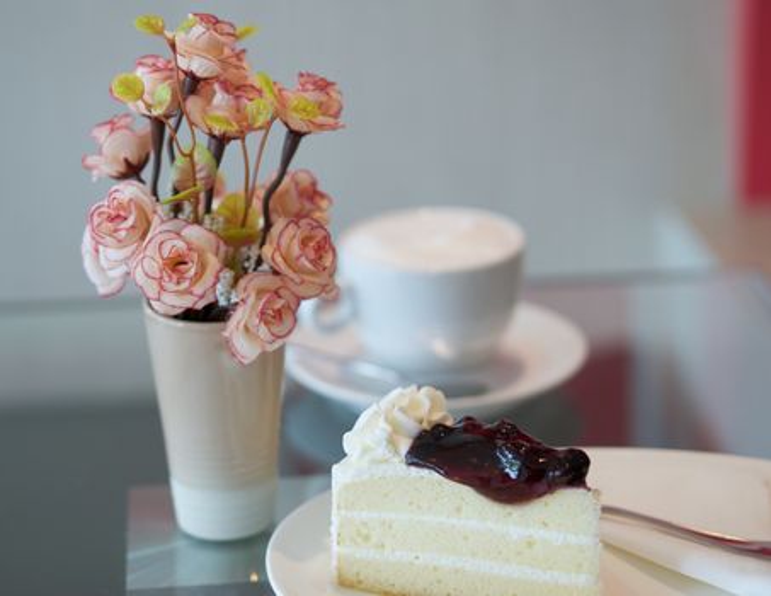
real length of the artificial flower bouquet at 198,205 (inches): 5.9
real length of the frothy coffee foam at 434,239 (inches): 3.9
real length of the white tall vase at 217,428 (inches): 4.0
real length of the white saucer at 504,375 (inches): 6.4
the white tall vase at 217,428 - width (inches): 2.1
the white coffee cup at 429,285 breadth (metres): 0.112
